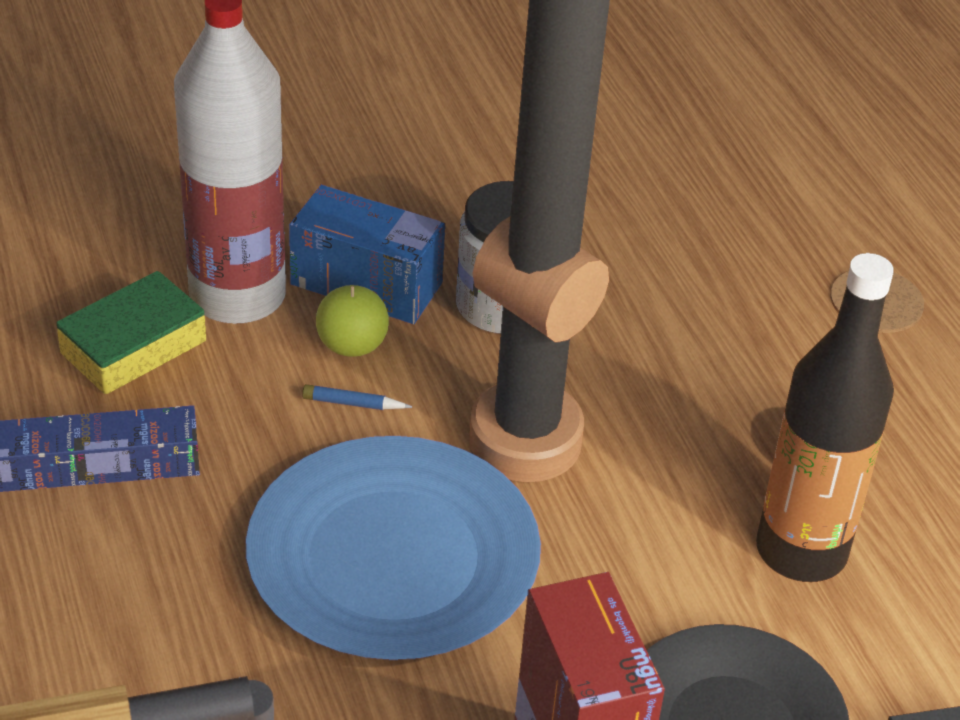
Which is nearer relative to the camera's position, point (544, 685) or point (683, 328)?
point (544, 685)

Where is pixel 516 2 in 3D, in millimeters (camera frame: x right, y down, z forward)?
(40, -394, 2145)

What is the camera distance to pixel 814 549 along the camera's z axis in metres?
1.53

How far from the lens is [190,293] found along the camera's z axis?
1.76 metres

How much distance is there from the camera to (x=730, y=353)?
1750 millimetres

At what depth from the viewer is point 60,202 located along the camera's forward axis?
1.86 metres

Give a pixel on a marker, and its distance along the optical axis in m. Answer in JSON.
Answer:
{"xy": [350, 398], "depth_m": 1.669}

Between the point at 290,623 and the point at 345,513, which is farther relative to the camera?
the point at 345,513

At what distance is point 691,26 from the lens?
2.13 metres

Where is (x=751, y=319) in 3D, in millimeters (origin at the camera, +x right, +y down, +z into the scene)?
(249, -37, 1784)

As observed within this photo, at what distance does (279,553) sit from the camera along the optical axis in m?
1.54

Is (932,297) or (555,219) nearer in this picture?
(555,219)

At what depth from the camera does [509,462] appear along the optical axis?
160.5 cm

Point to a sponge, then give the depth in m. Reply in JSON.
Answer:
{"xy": [131, 331], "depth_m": 1.678}

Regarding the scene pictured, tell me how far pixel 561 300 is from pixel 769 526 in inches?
9.94

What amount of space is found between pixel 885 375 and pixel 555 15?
14.39 inches

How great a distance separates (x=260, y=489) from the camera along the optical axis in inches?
63.09

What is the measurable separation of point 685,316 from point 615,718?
0.60 meters

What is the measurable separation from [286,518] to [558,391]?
24.3 centimetres
